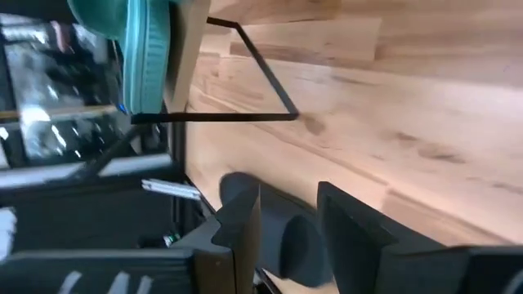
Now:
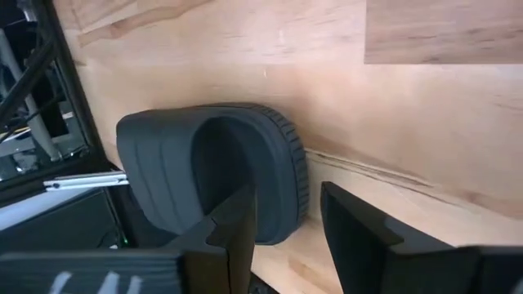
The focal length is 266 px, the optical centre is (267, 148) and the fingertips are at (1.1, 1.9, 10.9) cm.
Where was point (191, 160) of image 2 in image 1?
[282, 238]
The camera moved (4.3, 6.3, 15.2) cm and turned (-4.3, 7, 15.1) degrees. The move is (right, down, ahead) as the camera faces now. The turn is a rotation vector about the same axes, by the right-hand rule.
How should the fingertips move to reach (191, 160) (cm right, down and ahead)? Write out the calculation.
In image 1: (282, 238)
Lens distortion: small
With the camera's turn undone = (282, 238) rotated by (4.3, -7, -15.1) degrees = (270, 214)
Shift in x = 270 - 191 = 79 px
Pixels from centre = 270 - 267 = 3 px
Depth = (focal length * move right - pixels from centre * move ahead) / shift = (266 * 4.3 - 3 * 15.2) / 79 = (1143.8 - 45.6) / 79 = 1098.2 / 79 = 13.9 cm
Right of the camera = (x - centre x) * depth / focal length = (191 - 267) * 13.9 / 266 = -4.0 cm
Down from the camera = (y - centre y) * depth / focal length = (160 - 148) * 13.9 / 266 = 0.6 cm
From the fingertips = (right, down, depth) - fingertips = (-4.0, 0.6, 13.9) - (1.1, 1.9, 10.9) = (-5.1, -1.3, 3.0) cm
Is that point where the fingertips would close? no
